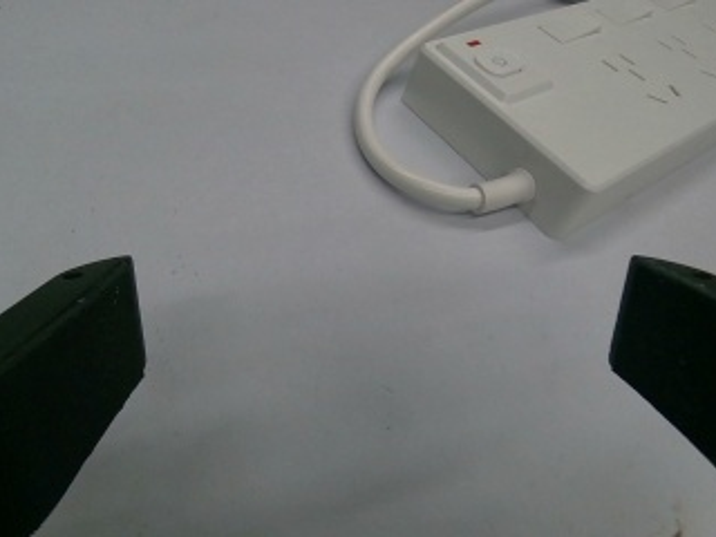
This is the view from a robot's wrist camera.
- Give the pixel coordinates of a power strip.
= (634, 92)
